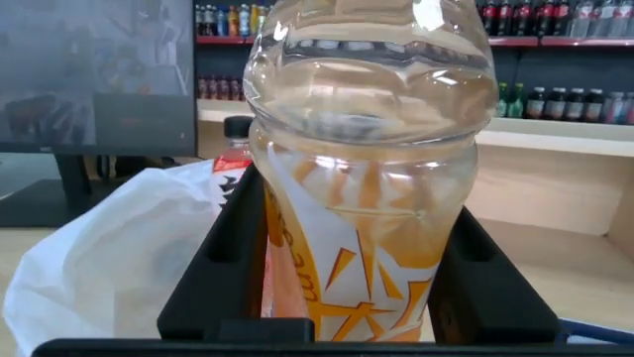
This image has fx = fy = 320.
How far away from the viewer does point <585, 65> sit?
Point <585, 65> sits about 157.0 centimeters away.

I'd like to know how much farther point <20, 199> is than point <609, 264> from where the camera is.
The gap is 13.5 centimeters.

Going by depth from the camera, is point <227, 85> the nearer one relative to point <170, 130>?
No

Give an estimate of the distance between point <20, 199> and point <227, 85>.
About 137.6 centimeters.

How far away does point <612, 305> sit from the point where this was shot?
The depth is 36.6 centimeters.

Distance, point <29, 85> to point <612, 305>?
Somewhere around 85.9 centimeters.

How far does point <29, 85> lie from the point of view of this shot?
Depth: 52.6 centimeters.

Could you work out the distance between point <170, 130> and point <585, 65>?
I'd say 188.6 centimeters.

